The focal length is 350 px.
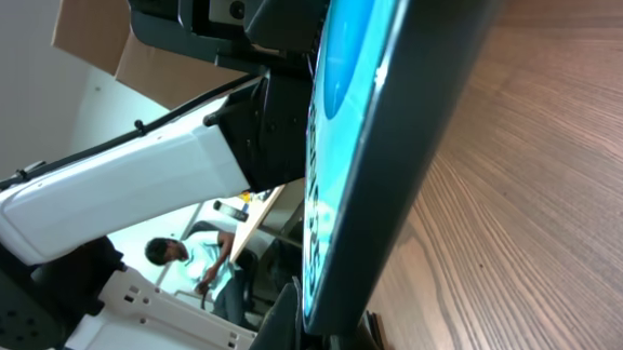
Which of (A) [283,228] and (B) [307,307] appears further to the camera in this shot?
(A) [283,228]

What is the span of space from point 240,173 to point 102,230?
116mm

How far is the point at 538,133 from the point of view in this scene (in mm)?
422

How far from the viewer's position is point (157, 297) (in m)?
0.337

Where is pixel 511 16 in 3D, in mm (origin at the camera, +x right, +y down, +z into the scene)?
(340, -270, 586)

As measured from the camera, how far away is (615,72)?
0.366m

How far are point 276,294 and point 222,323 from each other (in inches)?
89.90

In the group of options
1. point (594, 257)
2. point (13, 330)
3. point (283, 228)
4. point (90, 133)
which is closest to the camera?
point (13, 330)

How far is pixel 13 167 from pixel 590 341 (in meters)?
3.013

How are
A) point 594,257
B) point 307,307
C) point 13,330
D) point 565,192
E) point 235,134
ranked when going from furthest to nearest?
point 565,192 > point 594,257 > point 13,330 > point 235,134 > point 307,307

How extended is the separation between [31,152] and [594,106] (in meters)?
2.890

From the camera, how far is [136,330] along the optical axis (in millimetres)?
311

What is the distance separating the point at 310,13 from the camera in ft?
0.288

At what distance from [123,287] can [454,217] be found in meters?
0.407

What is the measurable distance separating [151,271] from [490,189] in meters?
3.006

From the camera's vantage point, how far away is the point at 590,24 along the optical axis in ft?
1.404

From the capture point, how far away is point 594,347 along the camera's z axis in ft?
0.898

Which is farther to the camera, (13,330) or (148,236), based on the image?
(148,236)

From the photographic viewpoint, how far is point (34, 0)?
6.460 ft

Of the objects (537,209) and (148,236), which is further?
(148,236)

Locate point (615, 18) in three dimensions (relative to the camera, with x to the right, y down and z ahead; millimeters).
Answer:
(353, -181, 397)

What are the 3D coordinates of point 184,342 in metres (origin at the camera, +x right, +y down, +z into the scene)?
(-0.119, 0.157, 0.329)

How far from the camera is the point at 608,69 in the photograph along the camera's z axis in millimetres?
375
